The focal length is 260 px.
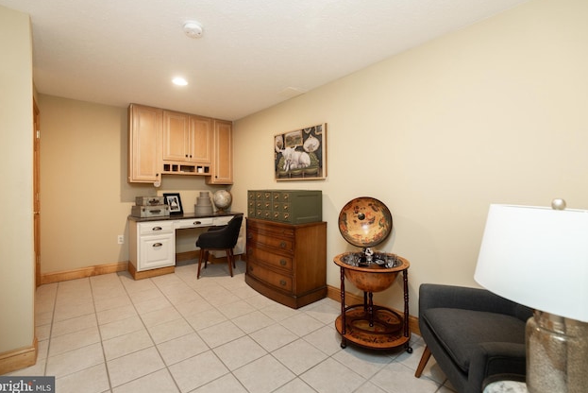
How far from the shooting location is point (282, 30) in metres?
2.00

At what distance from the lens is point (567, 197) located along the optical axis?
5.16 feet

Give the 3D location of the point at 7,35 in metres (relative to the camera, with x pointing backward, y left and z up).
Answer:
(-1.74, 1.96, 1.10)

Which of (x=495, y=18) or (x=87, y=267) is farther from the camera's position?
(x=87, y=267)

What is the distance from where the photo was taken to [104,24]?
6.27 ft

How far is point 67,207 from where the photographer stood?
348 cm

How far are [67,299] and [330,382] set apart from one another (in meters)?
3.04

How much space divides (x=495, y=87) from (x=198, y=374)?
2.86 meters

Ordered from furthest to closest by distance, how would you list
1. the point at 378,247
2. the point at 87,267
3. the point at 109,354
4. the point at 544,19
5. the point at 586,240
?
1. the point at 87,267
2. the point at 378,247
3. the point at 109,354
4. the point at 544,19
5. the point at 586,240

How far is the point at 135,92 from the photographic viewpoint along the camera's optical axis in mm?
3212

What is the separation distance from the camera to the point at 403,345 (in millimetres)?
1989

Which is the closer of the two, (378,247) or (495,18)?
(495,18)

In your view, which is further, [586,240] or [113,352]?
[113,352]

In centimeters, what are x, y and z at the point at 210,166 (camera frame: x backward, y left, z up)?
(-443, 145, 51)

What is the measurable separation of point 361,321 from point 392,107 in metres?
1.98

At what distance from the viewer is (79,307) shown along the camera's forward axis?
8.81 feet

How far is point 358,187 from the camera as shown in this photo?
270 centimetres

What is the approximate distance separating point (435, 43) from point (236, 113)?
2.94m

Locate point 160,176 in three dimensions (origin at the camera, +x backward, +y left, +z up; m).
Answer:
(-3.87, 2.02, 0.31)

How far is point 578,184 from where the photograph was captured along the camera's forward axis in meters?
1.53

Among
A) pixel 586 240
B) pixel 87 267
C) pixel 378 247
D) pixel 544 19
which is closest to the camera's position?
pixel 586 240

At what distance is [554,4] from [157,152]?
14.2 feet

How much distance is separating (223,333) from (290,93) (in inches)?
108
